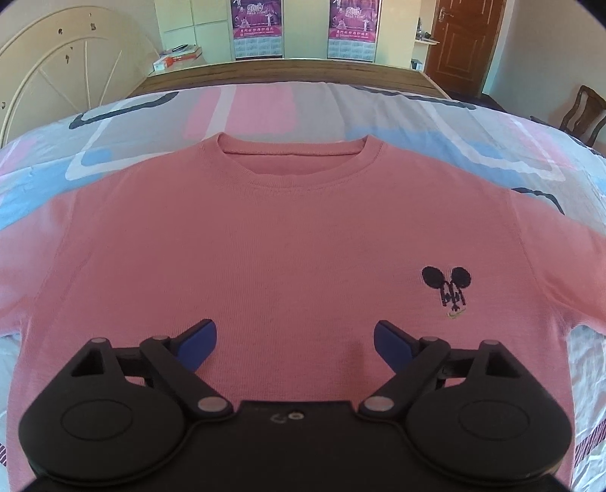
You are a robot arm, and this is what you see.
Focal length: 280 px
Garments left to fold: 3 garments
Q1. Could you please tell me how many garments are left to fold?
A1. There are 3 garments left to fold.

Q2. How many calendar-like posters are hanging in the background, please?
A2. Two posters

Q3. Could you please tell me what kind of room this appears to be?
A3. A bedroom

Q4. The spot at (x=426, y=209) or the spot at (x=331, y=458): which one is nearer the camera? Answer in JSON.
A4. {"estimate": "spot at (x=331, y=458)"}

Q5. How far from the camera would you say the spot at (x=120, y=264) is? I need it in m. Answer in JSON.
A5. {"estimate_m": 0.198}

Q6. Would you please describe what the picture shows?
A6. A pink long-sleeved top with a small dark cartoon design on its chest is spread out on a patterned bed, with a black gripper in the foreground.

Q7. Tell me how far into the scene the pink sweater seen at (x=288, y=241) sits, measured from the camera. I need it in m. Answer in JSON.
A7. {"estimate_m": 0.218}

